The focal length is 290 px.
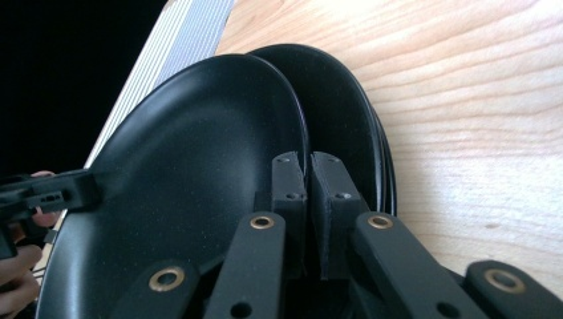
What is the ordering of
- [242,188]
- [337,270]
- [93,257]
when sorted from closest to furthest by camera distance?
[337,270] → [242,188] → [93,257]

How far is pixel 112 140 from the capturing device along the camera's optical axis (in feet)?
0.77

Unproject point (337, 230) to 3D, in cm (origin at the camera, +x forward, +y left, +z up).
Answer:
(7.6, -1.5, -1.9)

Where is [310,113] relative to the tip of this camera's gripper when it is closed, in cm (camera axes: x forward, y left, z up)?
(2.8, -0.5, 2.9)

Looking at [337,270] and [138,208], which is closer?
[337,270]

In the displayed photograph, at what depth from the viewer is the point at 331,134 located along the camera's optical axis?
122 millimetres

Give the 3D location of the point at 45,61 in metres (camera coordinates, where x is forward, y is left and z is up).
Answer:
(0.754, 0.619, 0.256)

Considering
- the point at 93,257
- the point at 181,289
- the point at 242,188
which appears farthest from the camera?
the point at 93,257

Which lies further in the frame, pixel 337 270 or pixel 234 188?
pixel 234 188

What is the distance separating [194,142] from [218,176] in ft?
0.12

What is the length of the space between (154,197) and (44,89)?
80.2 cm

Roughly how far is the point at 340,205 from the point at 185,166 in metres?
0.16

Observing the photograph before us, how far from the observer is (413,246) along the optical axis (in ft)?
0.20

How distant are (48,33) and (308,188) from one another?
95.1 centimetres

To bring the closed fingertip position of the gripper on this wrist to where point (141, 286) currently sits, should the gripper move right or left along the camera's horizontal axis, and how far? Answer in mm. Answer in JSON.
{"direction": "left", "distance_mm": 34}

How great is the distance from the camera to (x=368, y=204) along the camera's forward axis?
0.09 metres

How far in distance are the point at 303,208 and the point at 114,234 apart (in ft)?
0.63

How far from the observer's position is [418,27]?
15.9 centimetres

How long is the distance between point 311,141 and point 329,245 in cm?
6.2

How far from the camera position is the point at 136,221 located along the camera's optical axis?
211 millimetres

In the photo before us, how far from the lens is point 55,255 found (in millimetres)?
207

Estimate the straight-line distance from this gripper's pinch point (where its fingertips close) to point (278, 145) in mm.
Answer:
43

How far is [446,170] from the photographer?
0.12 metres

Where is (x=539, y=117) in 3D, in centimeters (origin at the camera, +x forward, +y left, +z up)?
(10.6, -9.6, 1.5)

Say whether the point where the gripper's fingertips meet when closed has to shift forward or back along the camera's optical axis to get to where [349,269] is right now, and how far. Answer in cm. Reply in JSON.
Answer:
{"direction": "back", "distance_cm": 3.8}

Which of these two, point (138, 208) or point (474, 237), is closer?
point (474, 237)

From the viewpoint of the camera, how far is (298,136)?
4.80 inches
